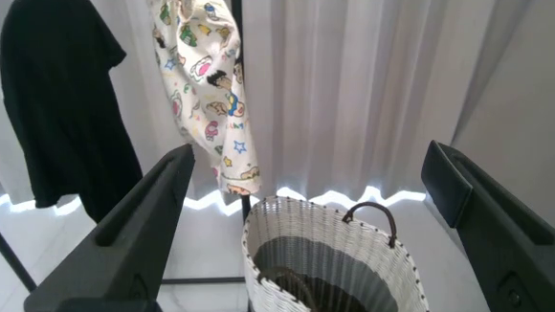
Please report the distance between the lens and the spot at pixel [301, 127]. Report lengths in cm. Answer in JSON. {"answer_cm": 145.6}
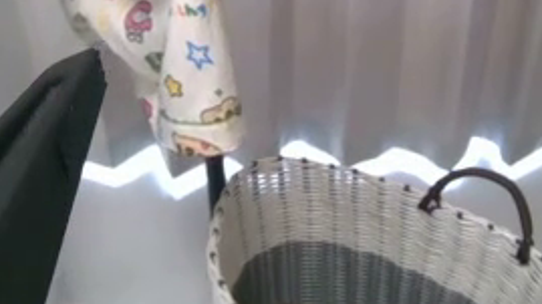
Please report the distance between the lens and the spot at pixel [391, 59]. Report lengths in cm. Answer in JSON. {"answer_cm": 151.2}
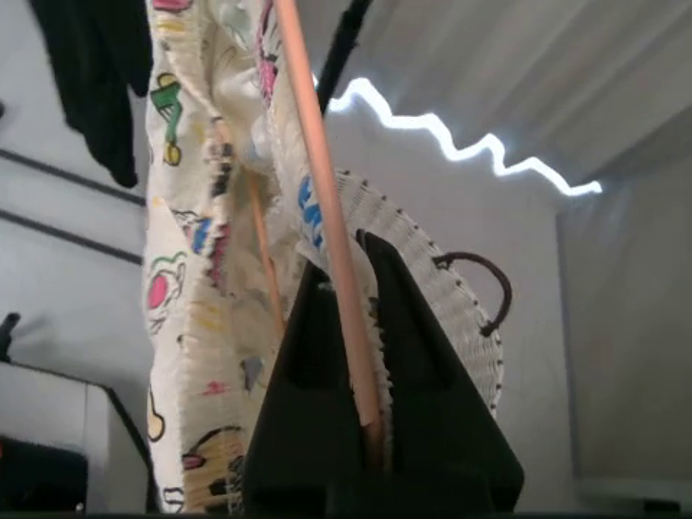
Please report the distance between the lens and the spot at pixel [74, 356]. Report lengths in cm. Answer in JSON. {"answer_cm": 92.7}
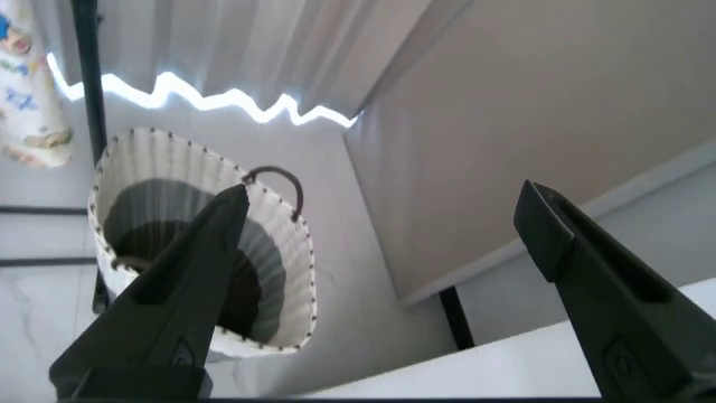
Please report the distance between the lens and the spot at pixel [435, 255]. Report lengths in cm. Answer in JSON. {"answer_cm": 121.0}
